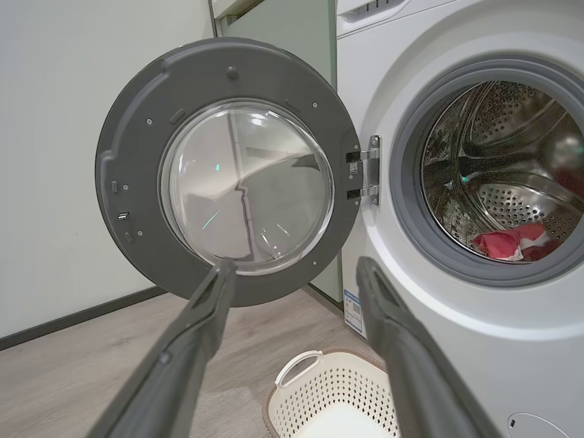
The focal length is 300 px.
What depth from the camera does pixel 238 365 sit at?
0.788 m

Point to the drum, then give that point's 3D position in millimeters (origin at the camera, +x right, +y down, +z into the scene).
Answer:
(513, 201), at (502, -39, 655)

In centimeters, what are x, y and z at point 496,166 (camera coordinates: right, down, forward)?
(49.1, -12.4, 69.4)

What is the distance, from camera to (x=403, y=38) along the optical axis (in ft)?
1.500

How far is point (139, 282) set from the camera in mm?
1148

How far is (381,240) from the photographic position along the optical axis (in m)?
0.648

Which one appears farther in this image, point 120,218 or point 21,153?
point 21,153

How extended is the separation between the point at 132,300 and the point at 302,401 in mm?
858

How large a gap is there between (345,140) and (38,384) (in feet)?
3.429

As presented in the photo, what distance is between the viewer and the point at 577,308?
1.233 ft

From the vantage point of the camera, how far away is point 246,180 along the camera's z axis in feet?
1.682

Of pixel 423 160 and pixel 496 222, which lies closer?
pixel 423 160

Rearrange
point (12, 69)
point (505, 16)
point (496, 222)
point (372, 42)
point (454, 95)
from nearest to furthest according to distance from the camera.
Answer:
1. point (505, 16)
2. point (454, 95)
3. point (372, 42)
4. point (496, 222)
5. point (12, 69)

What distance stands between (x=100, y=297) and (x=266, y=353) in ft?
2.316

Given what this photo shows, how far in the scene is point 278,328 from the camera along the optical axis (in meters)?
0.915

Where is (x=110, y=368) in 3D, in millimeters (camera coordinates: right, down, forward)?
(-516, 427, 824)

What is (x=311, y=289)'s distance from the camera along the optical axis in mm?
1091

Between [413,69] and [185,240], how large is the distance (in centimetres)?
46.8
